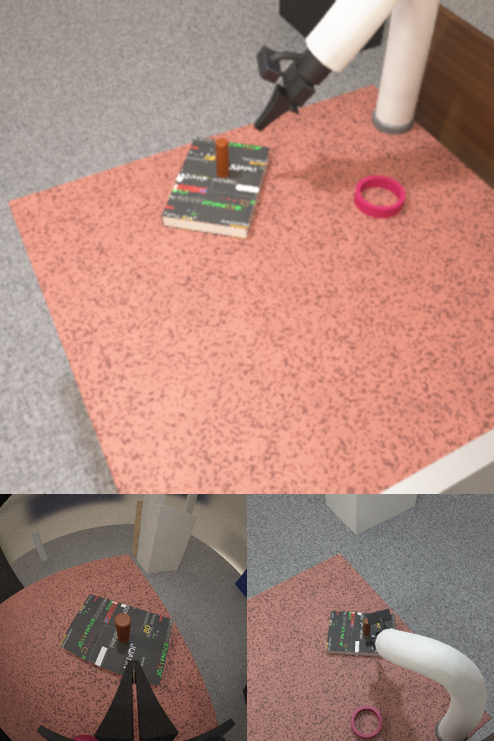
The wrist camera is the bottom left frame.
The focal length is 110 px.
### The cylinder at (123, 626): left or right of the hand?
Pretty sure it's left.

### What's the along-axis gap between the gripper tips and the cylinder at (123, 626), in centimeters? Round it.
4 centimeters.

